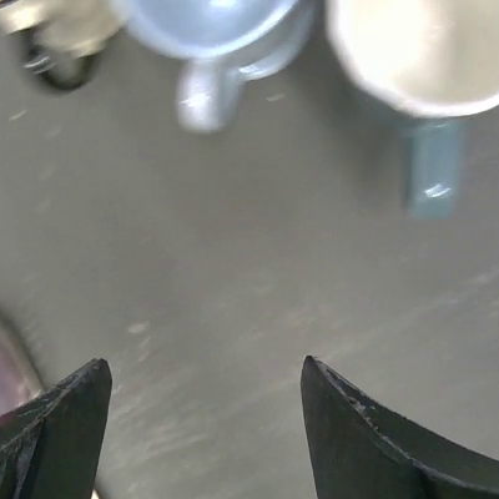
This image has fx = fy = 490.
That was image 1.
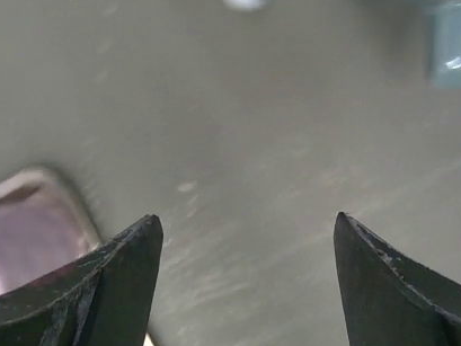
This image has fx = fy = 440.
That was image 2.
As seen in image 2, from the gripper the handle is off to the right.
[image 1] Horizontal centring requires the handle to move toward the left.
